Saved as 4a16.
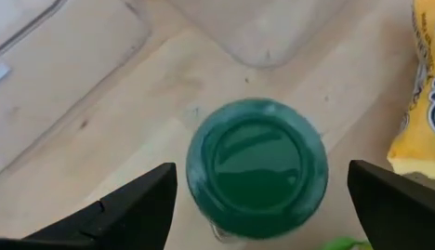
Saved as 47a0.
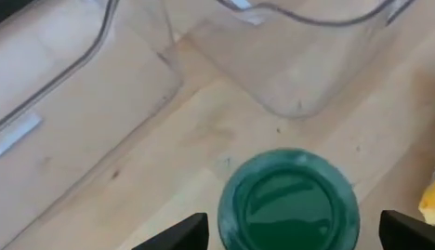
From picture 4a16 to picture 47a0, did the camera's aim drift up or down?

up

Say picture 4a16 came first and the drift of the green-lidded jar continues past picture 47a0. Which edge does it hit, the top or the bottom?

the bottom

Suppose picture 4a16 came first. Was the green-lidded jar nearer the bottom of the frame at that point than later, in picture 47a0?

no

